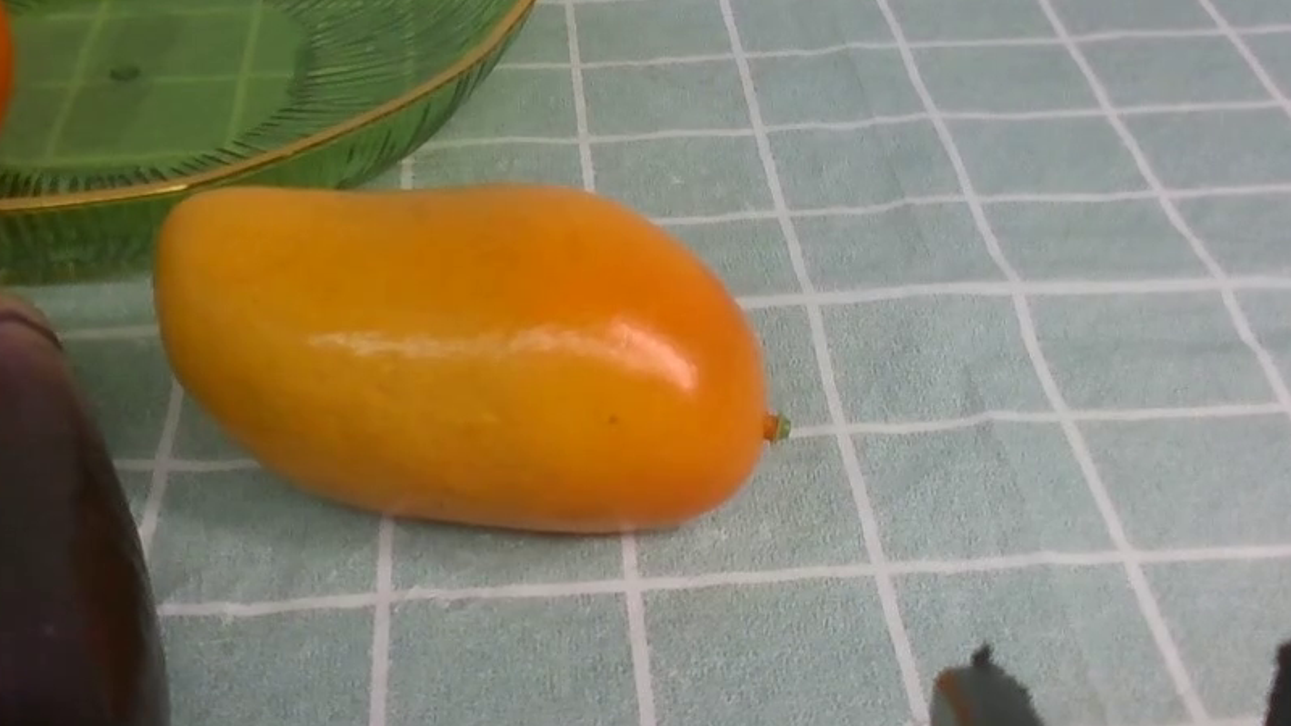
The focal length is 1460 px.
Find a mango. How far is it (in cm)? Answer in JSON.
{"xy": [465, 357], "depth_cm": 25.3}
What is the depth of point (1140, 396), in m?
0.315
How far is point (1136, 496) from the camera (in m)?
0.295
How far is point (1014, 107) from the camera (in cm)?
39.8
